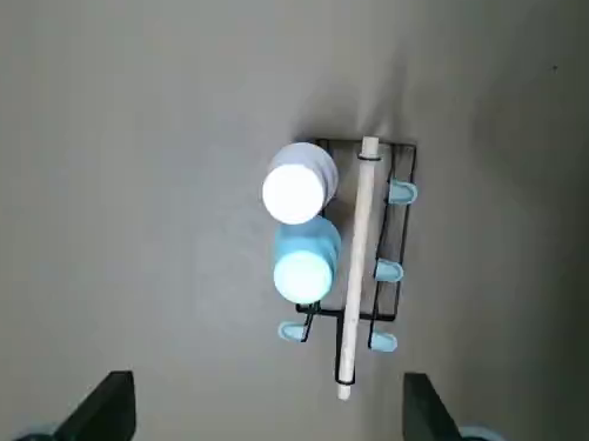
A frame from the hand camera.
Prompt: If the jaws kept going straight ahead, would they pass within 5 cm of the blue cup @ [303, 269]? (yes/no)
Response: yes

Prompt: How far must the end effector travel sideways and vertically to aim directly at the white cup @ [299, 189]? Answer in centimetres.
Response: 0.7 cm right and 5.5 cm up in the end effector's frame.

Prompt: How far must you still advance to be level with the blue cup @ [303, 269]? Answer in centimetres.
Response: The blue cup @ [303, 269] is 27.2 cm ahead.

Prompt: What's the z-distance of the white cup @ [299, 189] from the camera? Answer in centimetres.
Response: It's roughly 41.2 cm from the lens.

